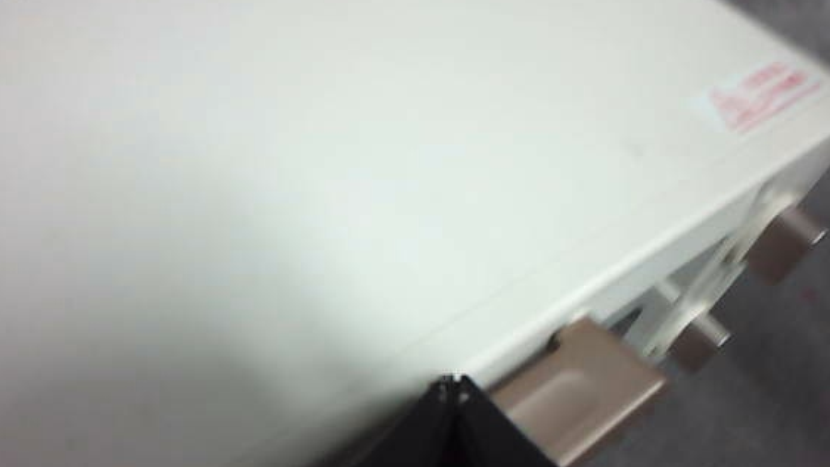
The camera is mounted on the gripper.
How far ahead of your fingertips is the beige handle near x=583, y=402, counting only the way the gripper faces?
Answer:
~33 millimetres
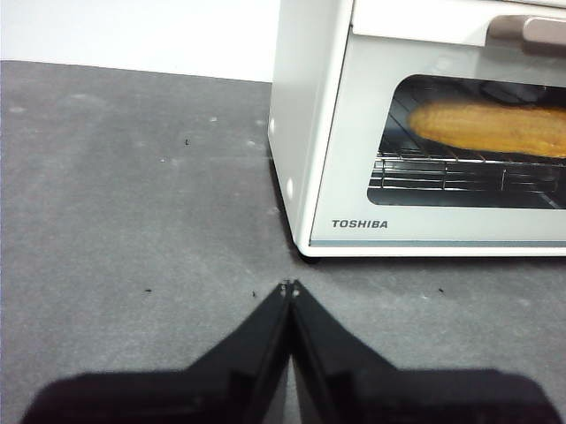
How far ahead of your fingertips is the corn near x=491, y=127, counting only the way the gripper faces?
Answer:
~152 millimetres
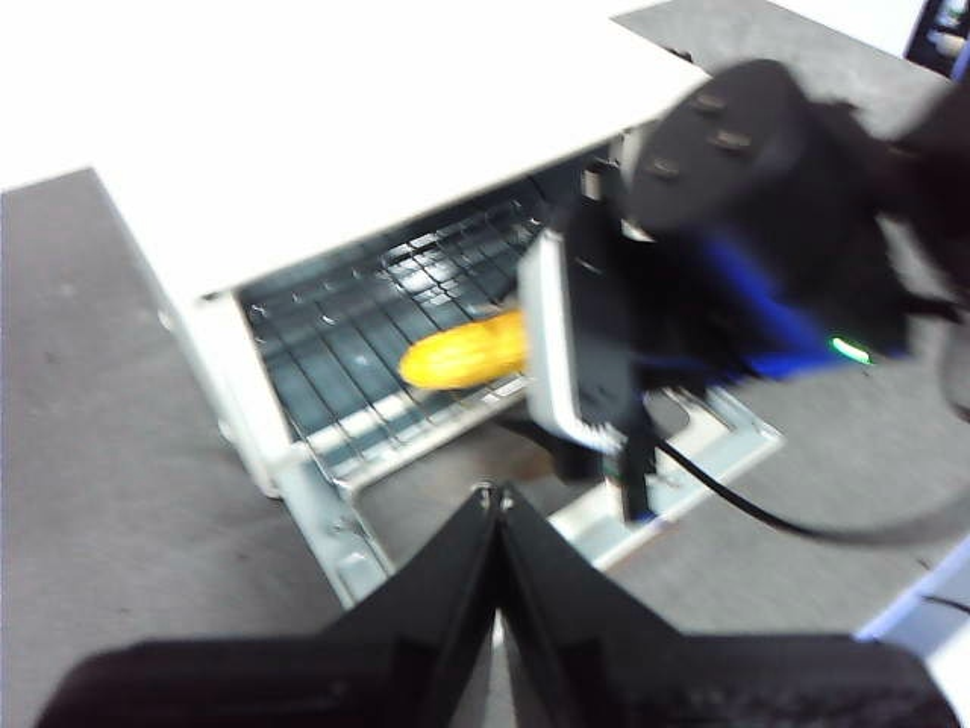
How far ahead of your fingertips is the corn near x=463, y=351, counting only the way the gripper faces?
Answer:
~294 millimetres
